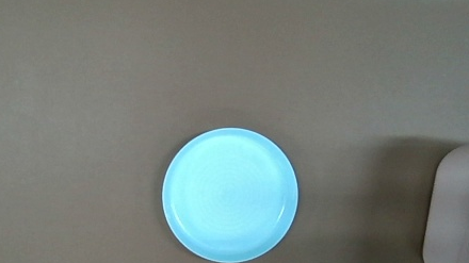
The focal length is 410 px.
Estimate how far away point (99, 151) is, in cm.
58.0
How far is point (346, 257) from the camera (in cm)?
59.2
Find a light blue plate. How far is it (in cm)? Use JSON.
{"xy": [230, 185], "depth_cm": 58.1}
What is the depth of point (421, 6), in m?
0.58
